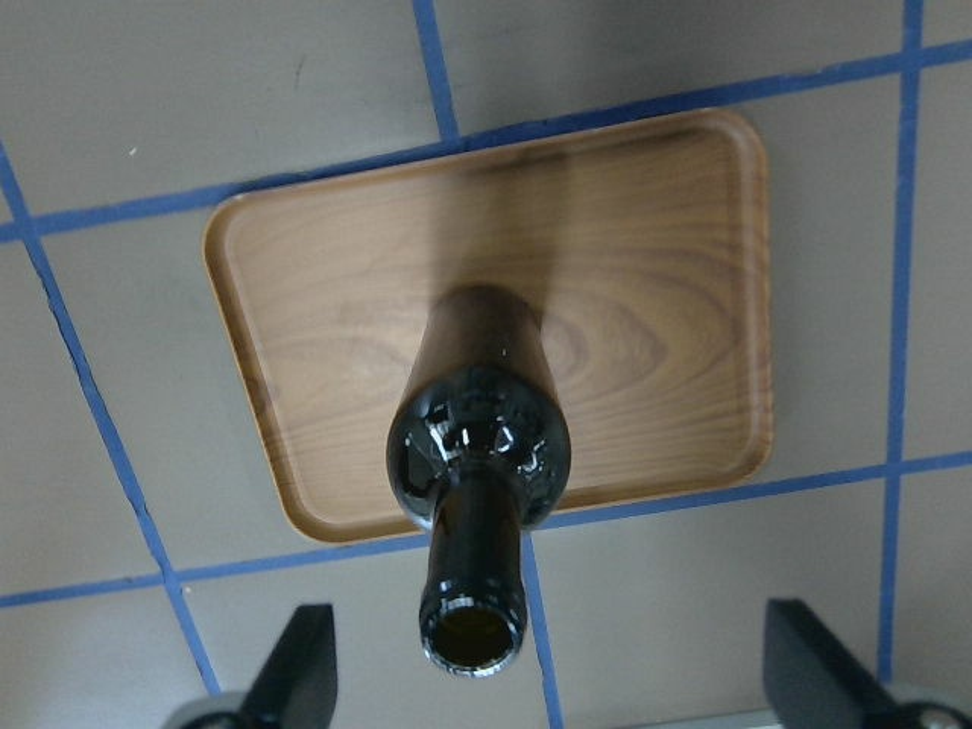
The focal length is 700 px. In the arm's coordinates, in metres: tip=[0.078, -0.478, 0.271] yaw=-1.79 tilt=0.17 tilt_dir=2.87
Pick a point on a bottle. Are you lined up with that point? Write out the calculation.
Bottle: at (477, 436)
Spot straight below the gripper: (529, 463)
Error right in the image ≈ -0.017 m
Error up in the image ≈ 0.009 m
Image right, in the arm's axes = (cos(yaw), sin(yaw)) = (cos(-1.79), sin(-1.79)) = (-0.217, -0.976)
Image up, in the arm's axes = (-sin(yaw), cos(yaw)) = (0.976, -0.217)
Move = error right × image right + error up × image up = -0.017 × (-0.217, -0.976) + 0.009 × (0.976, -0.217) = (0.012, 0.015) m
New position = tip + move = (0.078, -0.478) + (0.012, 0.015) = (0.090, -0.463) m
Distance to move = √(0.012² + 0.015²) = 0.019 m
Lined up (within 0.02 m)? 0.019 < 0.02, so yes
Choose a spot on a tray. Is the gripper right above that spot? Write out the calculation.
Tray: at (626, 228)
Spot straight below the gripper: (529, 463)
Error right in the image ≈ 0.063 m
Error up in the image ≈ 0.061 m
Image right, in the arm's axes = (cos(yaw), sin(yaw)) = (cos(-1.79), sin(-1.79)) = (-0.217, -0.976)
Image up, in the arm's axes = (-sin(yaw), cos(yaw)) = (0.976, -0.217)
Move = error right × image right + error up × image up = 0.063 × (-0.217, -0.976) + 0.061 × (0.976, -0.217) = (0.046, -0.075) m
New position = tip + move = (0.078, -0.478) + (0.046, -0.075) = (0.124, -0.553) m
Distance to move = √(0.046² + (-0.075)²) = 0.088 m
Lined up (within 0.02 m)? 0.088 ≥ 0.02, so no
